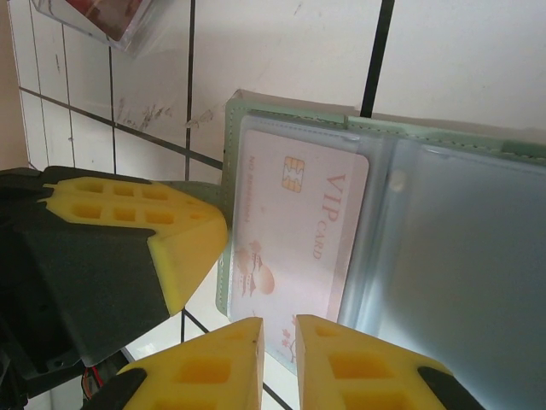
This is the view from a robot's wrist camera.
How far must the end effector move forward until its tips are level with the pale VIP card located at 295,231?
0.039 m.

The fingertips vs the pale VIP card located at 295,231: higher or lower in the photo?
Lower.

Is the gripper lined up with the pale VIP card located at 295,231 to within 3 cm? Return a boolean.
True

